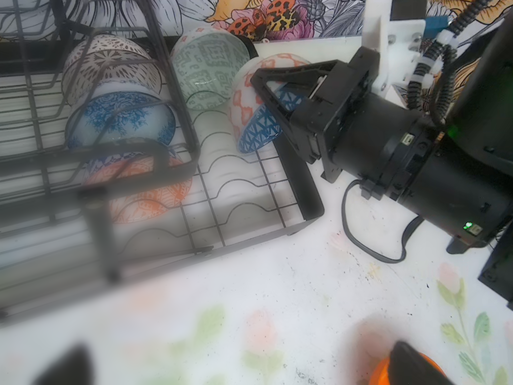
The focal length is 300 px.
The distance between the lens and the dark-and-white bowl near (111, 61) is 32.3 cm.
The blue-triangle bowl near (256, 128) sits 23.0 cm from the gripper's fingertips.
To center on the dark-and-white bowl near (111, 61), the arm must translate left.
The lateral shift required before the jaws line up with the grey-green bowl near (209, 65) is 4.3 cm left.
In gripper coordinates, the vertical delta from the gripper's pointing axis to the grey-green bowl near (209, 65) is 4.0 cm up.
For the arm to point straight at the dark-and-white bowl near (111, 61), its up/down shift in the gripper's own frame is 5.8 cm up.
